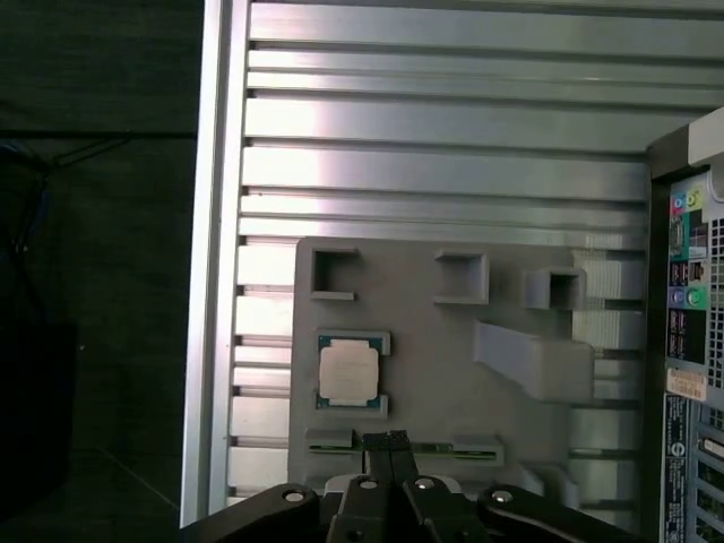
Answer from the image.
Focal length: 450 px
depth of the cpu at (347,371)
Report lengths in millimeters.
333 mm or so.
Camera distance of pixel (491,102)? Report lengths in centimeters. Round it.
The camera is 36 cm from pixel (491,102).
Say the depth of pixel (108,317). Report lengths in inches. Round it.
About 47 in from the camera.
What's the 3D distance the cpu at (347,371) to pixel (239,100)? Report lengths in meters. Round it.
Roughly 0.23 m in a straight line.
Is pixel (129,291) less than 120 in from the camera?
yes
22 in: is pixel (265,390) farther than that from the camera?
no
